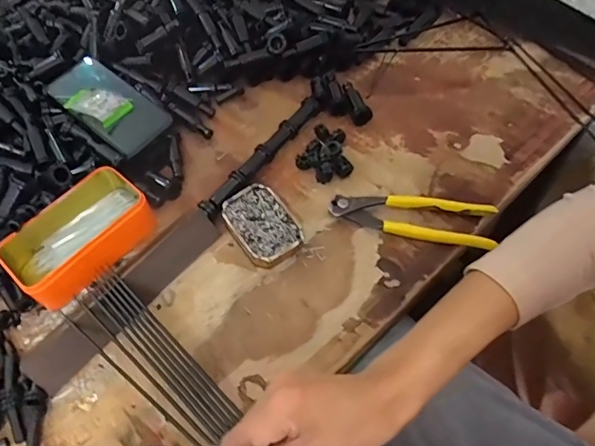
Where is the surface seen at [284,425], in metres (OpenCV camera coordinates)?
(-0.009, 0.130, 0.285)

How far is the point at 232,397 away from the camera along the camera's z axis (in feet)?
1.257

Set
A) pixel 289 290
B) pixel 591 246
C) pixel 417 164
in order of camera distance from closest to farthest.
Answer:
pixel 591 246 → pixel 289 290 → pixel 417 164

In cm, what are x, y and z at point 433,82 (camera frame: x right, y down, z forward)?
(16.7, -17.3, 56.5)

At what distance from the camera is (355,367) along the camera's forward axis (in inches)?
15.80

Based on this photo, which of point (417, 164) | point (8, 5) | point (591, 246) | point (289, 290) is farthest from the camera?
point (8, 5)

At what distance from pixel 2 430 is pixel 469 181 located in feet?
1.654

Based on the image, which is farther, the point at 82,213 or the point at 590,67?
the point at 590,67

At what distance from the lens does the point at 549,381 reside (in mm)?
651

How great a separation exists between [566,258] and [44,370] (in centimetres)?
54.8

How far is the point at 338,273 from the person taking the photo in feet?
1.466

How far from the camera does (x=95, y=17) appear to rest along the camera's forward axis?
557 millimetres

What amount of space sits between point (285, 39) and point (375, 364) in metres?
0.407

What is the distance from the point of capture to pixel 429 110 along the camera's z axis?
54.4cm

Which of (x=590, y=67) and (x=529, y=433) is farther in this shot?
(x=590, y=67)

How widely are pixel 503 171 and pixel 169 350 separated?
38.6 centimetres

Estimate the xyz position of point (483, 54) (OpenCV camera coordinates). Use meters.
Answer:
(0.230, -0.210, 0.575)

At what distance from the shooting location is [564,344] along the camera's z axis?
609 millimetres

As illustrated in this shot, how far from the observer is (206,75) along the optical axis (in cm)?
57.7

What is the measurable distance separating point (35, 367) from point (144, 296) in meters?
0.200

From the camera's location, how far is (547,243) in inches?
13.95

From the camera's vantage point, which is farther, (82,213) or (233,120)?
(233,120)

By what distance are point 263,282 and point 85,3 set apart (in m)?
0.472
